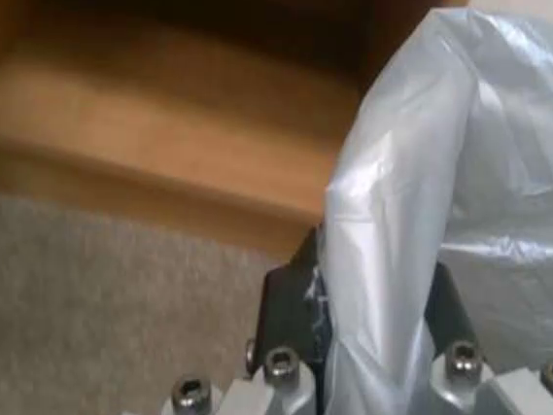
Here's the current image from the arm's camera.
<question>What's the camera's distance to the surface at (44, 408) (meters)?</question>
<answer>0.381</answer>
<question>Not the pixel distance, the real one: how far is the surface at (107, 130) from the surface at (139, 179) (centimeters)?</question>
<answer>5.0</answer>
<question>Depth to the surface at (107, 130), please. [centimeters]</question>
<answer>46.0</answer>
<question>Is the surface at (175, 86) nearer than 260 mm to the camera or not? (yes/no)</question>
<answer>No.</answer>
